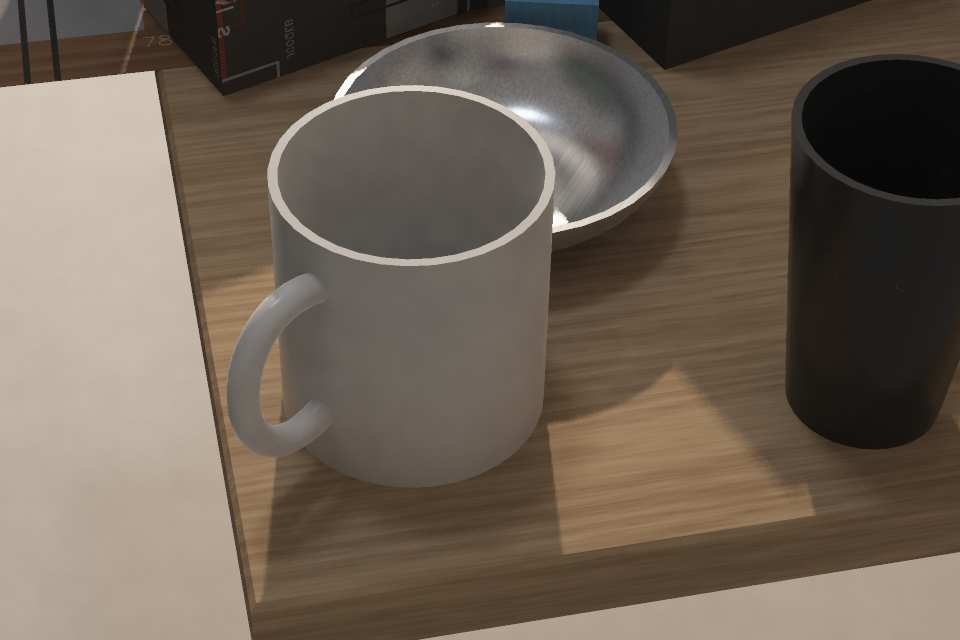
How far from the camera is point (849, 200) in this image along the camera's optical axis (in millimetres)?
597

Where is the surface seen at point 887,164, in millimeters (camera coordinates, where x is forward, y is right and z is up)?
(663, 131, 50)

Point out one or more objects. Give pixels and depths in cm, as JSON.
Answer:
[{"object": "mug", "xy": [403, 328], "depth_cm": 60.9}]

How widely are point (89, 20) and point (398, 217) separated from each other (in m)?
0.221

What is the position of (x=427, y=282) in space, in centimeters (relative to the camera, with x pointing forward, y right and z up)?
(59.7, -1.5, 1.1)

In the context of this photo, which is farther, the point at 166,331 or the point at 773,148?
the point at 166,331

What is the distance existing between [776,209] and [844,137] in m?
0.110

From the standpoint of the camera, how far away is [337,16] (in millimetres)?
813

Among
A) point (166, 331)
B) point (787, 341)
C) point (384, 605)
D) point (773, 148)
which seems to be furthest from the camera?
point (166, 331)

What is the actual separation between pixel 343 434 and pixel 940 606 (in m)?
0.865

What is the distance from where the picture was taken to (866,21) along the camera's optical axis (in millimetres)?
851

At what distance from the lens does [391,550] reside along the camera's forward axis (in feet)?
2.091

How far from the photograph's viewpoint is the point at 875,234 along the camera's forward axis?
1.972ft

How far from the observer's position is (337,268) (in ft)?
1.969

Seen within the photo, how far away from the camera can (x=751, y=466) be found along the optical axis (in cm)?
66.6

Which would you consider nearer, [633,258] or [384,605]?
[384,605]

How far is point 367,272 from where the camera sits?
59.7 cm

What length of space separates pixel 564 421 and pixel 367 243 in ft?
0.294
